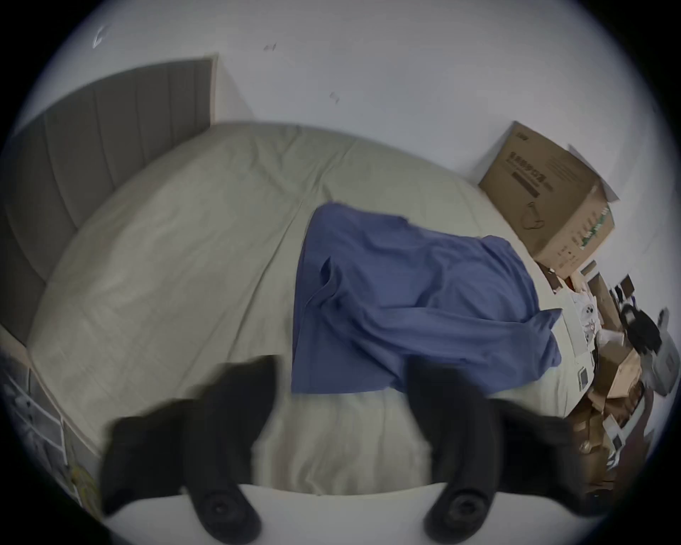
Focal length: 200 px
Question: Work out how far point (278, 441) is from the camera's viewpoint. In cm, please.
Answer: 14.3 cm.

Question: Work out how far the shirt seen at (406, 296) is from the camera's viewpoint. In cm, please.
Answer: 26.5 cm.

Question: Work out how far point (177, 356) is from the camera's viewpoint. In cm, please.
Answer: 15.9 cm.

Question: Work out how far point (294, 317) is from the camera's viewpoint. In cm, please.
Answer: 21.8 cm.

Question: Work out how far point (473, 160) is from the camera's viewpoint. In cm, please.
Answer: 85.5 cm.

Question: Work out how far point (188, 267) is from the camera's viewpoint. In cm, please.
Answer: 21.8 cm.

